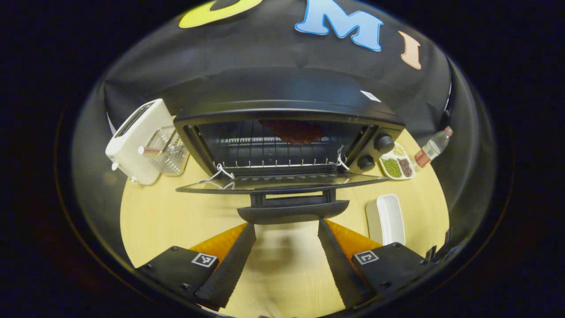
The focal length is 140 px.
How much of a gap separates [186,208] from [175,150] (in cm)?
16.6

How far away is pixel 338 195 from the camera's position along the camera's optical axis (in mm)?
270

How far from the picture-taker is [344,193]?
275 mm

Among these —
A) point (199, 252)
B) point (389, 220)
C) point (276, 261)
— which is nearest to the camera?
point (199, 252)

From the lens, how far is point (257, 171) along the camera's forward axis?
25.4 cm

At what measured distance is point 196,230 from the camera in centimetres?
20.5

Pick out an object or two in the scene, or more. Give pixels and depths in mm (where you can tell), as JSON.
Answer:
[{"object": "wooden table", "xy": [167, 216]}, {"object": "white tray", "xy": [387, 218], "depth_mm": 229}, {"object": "clear container", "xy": [169, 150]}, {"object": "bottle", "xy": [432, 148]}, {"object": "wire rack", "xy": [269, 152]}, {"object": "white toaster", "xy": [136, 141]}]

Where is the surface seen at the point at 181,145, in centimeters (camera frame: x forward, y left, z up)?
(29.6, 26.6, 5.1)

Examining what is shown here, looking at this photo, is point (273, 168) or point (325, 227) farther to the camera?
point (273, 168)

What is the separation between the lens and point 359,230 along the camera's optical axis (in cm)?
22.1

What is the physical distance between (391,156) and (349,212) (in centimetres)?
24.9

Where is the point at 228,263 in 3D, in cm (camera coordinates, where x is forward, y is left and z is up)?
(6.4, 3.6, -7.5)

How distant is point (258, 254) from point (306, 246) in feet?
0.28

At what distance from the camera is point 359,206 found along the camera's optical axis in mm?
256

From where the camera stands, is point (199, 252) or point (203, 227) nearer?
point (199, 252)

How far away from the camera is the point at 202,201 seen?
0.806 feet

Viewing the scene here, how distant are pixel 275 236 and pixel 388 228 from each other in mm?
246

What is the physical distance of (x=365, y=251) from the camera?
0.07 m
